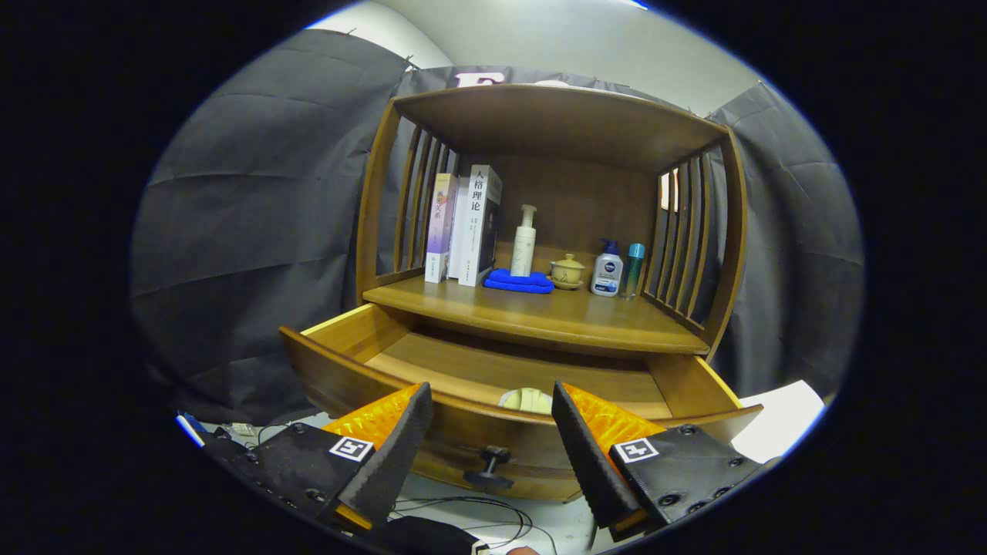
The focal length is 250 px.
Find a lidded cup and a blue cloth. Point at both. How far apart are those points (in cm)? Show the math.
Lidded cup: pixel (567, 271), depth ≈ 53.1 cm
Blue cloth: pixel (518, 280), depth ≈ 48.9 cm
Gap in the image plane ≈ 11.2 cm
Depth gap = 53.1 − 48.9 = 4.2 cm
Distance = √(gap in the image plane² + depth gap²) = √(11.2² + 4.2²) = 12.0 cm
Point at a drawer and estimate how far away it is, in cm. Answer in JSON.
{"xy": [347, 389], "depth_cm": 17.3}
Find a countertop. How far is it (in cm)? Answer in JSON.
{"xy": [540, 313], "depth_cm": 36.7}
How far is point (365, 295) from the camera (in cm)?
36.0
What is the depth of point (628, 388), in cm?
34.8
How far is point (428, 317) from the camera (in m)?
0.51
